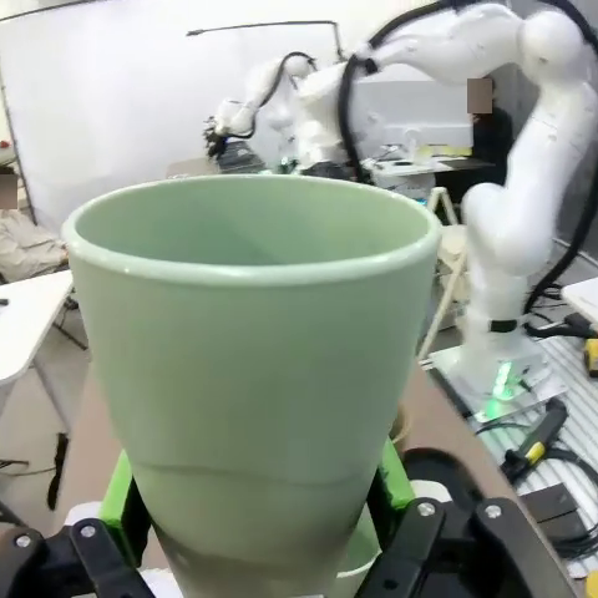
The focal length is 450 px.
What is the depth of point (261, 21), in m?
2.74
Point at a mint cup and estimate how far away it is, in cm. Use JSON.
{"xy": [252, 304], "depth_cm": 6.1}
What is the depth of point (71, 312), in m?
2.99
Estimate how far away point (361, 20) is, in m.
2.80
